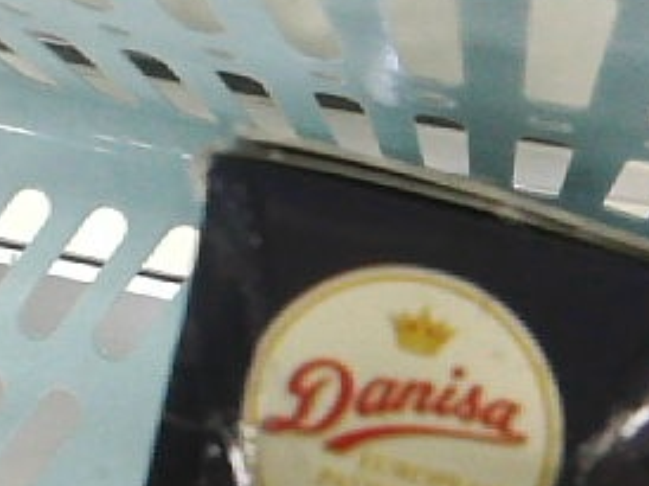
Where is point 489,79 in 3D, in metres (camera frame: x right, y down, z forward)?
(0.021, -0.021, 0.150)

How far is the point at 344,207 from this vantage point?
86 mm

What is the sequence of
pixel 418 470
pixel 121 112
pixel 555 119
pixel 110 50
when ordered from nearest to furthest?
pixel 418 470 < pixel 555 119 < pixel 110 50 < pixel 121 112

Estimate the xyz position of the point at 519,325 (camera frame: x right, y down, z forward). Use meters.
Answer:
(0.014, 0.006, 0.082)

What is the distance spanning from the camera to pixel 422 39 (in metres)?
0.141

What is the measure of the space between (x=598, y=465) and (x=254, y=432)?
0.96 inches

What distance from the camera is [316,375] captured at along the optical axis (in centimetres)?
8.4

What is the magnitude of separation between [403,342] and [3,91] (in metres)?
0.190

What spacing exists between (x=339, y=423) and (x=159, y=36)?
0.105 metres

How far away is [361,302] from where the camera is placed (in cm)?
8.4

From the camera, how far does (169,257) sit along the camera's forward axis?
25.6 centimetres

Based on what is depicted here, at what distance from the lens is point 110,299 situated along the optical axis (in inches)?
10.13

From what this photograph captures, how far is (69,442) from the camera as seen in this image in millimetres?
256

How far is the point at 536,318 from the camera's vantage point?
82 mm

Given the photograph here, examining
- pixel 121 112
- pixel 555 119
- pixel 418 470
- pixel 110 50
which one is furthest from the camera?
pixel 121 112

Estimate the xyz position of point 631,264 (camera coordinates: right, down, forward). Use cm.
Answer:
(2.2, 0.2, 8.3)

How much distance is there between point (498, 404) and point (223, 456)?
0.020m

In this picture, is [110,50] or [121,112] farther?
[121,112]

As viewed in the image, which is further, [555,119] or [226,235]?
[555,119]

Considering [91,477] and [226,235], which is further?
[91,477]

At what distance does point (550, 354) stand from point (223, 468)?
0.082 ft

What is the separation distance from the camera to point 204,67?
18.8cm

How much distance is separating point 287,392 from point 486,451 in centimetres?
1.5
